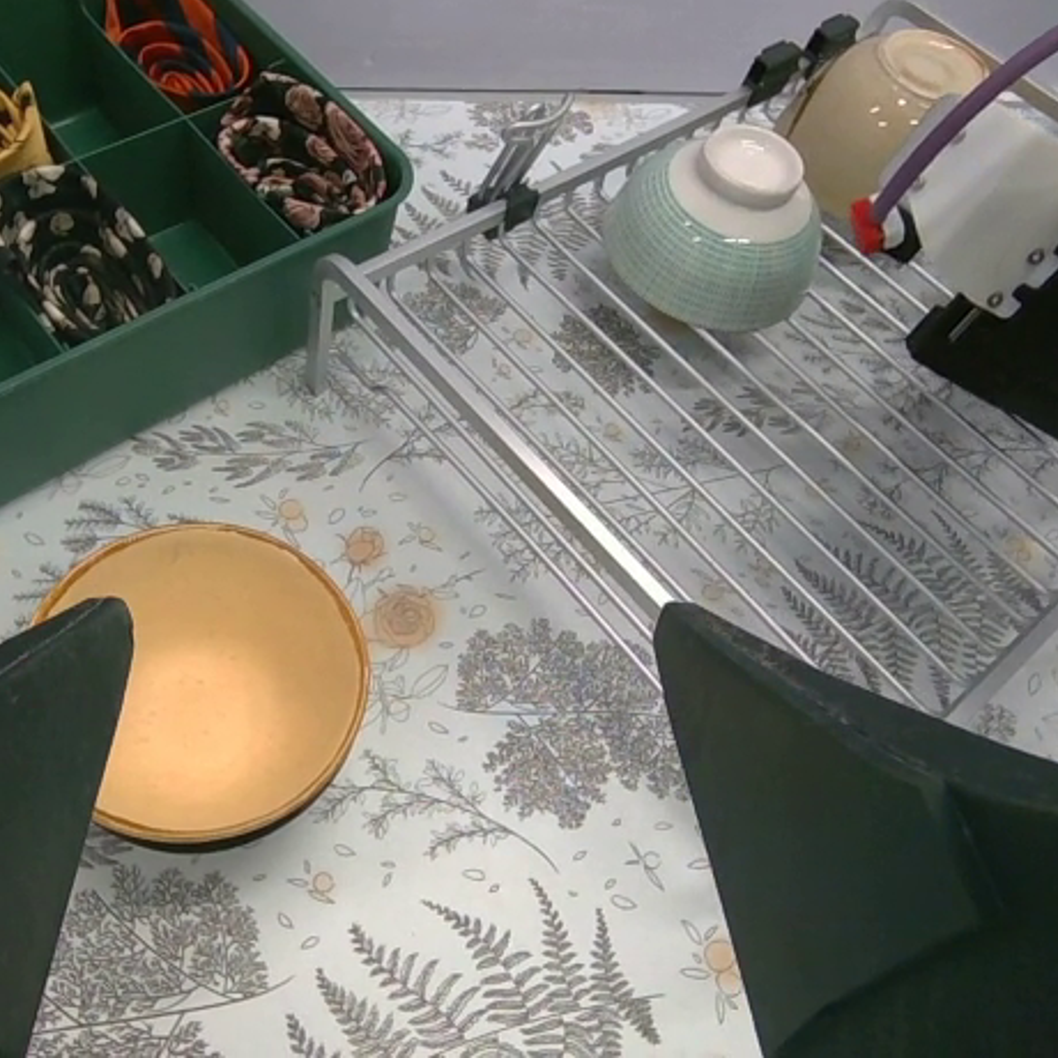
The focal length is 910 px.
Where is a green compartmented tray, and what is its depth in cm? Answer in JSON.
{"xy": [17, 408], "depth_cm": 34.1}
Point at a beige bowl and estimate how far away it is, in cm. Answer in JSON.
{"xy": [870, 97], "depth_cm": 46.9}
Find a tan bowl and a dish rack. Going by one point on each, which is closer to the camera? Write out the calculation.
Tan bowl: pixel (247, 684), depth ≈ 30.3 cm
Dish rack: pixel (794, 481), depth ≈ 46.1 cm
Compare the depths: 30.3 < 46.1
Closer to the camera: tan bowl
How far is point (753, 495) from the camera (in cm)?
45.3
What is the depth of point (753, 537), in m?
0.438
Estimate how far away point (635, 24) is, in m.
0.587
